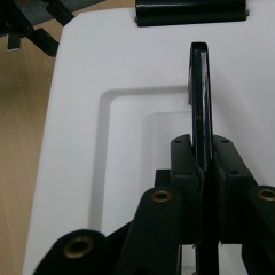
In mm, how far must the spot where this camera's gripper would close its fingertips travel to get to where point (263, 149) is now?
40

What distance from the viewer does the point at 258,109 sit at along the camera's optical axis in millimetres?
131

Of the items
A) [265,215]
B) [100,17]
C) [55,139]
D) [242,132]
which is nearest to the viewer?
[265,215]

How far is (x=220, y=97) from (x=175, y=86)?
0.093 feet

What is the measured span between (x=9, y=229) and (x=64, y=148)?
0.905 ft

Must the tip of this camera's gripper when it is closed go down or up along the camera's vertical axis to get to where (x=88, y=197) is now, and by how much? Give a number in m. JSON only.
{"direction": "down", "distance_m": 0.024}

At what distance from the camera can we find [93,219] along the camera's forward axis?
130mm

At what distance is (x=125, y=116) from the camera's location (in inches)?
6.30

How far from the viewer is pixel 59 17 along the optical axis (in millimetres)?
340

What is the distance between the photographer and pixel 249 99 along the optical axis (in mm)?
135

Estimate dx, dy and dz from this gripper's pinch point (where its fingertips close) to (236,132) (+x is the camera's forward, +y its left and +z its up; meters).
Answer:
(0.020, -0.027, 0.009)

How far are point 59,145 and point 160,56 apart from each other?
3.27 inches

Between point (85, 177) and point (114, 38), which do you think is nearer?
point (85, 177)

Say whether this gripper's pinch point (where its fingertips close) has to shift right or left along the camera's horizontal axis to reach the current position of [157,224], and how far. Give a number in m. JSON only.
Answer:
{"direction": "left", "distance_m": 0.022}

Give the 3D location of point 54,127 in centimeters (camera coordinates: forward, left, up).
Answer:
(15.9, 4.9, 0.6)

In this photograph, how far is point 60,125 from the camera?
0.521ft

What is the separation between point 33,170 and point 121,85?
0.279 m

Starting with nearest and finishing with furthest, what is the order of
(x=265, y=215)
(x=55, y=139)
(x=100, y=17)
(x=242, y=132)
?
(x=265, y=215) → (x=242, y=132) → (x=55, y=139) → (x=100, y=17)

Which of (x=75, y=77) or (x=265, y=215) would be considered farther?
(x=75, y=77)

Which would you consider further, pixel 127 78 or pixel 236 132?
pixel 127 78

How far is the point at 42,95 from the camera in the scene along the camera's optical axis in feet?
1.431

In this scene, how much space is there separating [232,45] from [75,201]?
0.431ft

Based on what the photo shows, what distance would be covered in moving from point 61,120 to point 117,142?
37 millimetres

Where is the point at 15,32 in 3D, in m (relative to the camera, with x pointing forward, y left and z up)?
(0.296, 0.131, 0.115)

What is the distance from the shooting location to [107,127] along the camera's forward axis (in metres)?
0.159

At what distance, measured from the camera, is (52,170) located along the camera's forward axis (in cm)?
14.6

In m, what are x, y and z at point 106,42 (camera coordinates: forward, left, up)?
(0.174, 0.021, 0.064)
